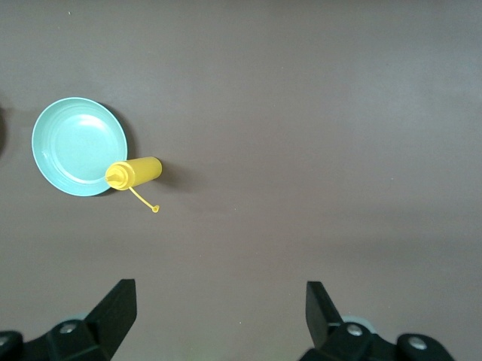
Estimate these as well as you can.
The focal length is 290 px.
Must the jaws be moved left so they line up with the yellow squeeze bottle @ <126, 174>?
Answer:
yes
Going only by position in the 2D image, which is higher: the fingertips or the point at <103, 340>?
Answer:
the fingertips
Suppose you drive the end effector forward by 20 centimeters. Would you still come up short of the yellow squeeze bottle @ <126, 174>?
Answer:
yes
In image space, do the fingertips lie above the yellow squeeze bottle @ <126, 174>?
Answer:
no
